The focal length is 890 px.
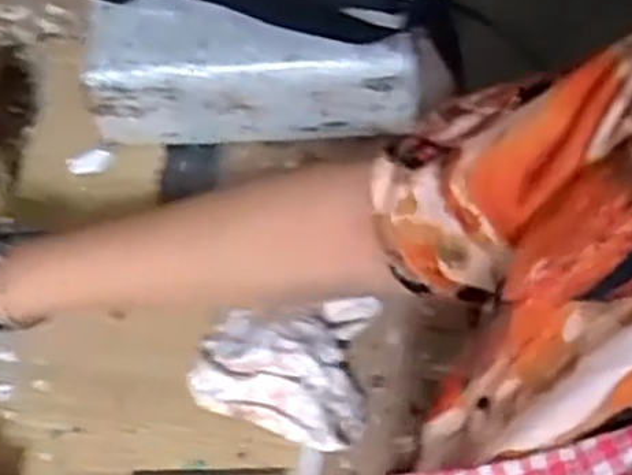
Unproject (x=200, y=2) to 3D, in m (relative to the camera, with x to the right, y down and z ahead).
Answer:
(-0.104, -0.211, 0.785)

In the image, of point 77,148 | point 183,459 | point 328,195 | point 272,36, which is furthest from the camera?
point 77,148

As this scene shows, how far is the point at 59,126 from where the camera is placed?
875mm

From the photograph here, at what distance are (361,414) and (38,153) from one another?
0.418 m

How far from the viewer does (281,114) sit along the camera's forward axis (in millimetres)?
790

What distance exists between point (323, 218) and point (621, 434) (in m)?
0.250

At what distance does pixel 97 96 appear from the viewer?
2.520 ft

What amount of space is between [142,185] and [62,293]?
31.9 centimetres

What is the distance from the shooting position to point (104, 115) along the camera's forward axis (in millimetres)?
789

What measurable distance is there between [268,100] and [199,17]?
0.099m

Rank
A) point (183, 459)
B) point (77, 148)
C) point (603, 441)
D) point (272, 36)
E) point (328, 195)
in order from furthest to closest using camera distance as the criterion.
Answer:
point (77, 148), point (272, 36), point (183, 459), point (328, 195), point (603, 441)

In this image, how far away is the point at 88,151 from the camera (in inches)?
32.46

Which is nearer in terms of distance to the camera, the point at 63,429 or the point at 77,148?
the point at 63,429

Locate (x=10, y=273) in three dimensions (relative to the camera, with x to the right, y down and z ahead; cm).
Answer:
(-18.2, 2.1, 52.0)

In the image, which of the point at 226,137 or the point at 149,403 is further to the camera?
the point at 226,137

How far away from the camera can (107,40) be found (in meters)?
0.777

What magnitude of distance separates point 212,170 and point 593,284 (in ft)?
1.954

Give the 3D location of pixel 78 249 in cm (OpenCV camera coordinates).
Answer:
(-13.9, 0.7, 51.4)

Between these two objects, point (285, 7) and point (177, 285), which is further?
point (285, 7)

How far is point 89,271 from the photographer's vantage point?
1.660 feet

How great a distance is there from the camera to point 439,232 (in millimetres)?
396

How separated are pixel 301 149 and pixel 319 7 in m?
0.135

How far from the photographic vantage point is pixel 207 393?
2.190ft
